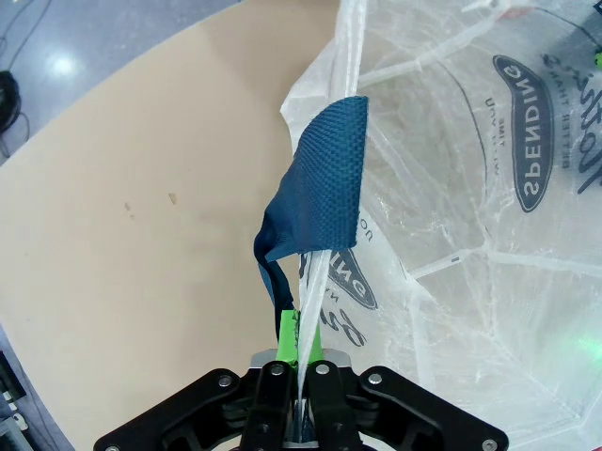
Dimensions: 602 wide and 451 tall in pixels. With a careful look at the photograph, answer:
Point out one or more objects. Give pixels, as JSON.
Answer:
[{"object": "navy strap", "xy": [321, 178]}]

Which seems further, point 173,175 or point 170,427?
point 173,175

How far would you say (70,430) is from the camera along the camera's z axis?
1.241ft

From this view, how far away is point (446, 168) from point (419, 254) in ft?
0.34

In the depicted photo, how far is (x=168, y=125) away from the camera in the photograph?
358 millimetres

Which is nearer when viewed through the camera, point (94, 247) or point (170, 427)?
point (170, 427)

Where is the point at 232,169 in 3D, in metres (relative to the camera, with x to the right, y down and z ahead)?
(-0.083, -0.082, 0.363)

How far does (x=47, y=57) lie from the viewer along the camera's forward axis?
1.16 meters

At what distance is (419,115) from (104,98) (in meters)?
0.39

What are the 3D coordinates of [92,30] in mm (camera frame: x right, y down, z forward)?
(-1027, -1016, 1159)

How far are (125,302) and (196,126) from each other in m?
0.23

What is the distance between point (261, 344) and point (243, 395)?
291 mm

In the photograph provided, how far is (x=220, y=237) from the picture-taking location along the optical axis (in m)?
0.37

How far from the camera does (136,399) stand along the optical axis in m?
0.38

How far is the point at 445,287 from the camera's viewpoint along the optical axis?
377 millimetres

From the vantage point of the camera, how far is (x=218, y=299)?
0.37m

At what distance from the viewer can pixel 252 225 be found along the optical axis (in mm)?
368
